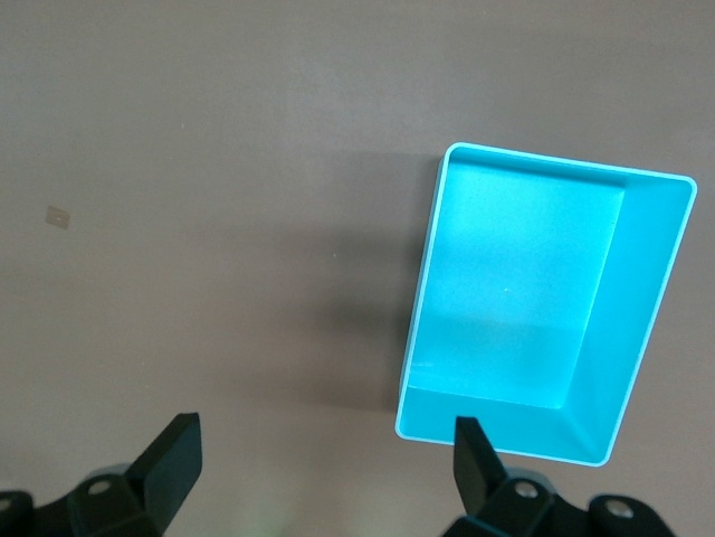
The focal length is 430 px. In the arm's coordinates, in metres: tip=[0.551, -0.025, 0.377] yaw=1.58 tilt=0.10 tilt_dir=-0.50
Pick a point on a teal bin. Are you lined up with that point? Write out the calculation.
Teal bin: at (550, 252)
Spot straight below the gripper: (363, 255)
Error right in the picture ≈ 0.226 m
Error up in the picture ≈ 0.003 m
Picture right, in the arm's axes = (cos(yaw), sin(yaw)) = (cos(1.58), sin(1.58)) = (-0.009, 1.000)
Picture up, in the arm's axes = (-sin(yaw), cos(yaw)) = (-1.000, -0.009)
Move = error right × picture right + error up × picture up = 0.226 × (-0.009, 1.000) + 0.003 × (-1.000, -0.009) = (-0.005, 0.226) m
New position = tip + move = (0.551, -0.025) + (-0.005, 0.226) = (0.546, 0.201) m
Distance to move = √((-0.005)² + 0.226²) = 0.226 m
Lined up (within 0.02 m)? 0.226 ≥ 0.02, so no
